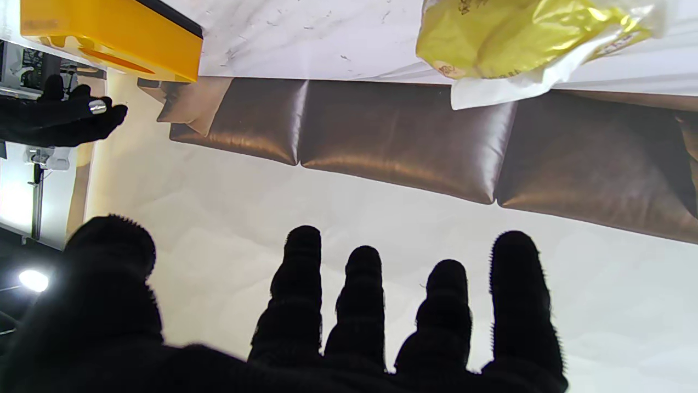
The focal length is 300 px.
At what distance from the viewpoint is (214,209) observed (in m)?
0.715

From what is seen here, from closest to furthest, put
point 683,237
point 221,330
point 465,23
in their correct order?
1. point 465,23
2. point 683,237
3. point 221,330

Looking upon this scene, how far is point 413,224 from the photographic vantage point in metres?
0.551

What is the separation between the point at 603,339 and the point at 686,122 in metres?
0.338

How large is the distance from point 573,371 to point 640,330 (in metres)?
0.114

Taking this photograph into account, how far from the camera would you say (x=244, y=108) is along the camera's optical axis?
0.691 metres

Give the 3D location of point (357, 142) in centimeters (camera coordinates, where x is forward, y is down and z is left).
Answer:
(58.9, -10.5, -1.6)

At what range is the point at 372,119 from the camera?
1.895 feet

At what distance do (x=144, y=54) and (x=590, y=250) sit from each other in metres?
0.674

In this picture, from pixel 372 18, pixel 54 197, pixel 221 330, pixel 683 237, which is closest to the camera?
pixel 372 18

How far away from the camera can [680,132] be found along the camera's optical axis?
0.427 m

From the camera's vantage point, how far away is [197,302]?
2.396 ft

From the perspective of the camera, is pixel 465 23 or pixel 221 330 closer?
pixel 465 23

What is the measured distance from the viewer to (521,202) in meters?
0.488

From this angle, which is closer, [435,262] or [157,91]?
[435,262]

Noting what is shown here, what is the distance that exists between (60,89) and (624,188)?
815 mm

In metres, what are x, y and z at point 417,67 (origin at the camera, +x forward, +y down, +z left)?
(0.461, -0.197, -0.104)

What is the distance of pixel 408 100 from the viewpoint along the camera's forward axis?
1.806 ft

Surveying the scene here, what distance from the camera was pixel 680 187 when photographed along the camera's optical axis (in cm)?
42.6

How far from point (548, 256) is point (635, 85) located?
265mm

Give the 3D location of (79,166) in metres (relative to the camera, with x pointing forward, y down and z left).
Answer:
(0.906, -0.092, 0.832)

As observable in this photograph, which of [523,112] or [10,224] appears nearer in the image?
[523,112]

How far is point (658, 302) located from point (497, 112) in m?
0.364
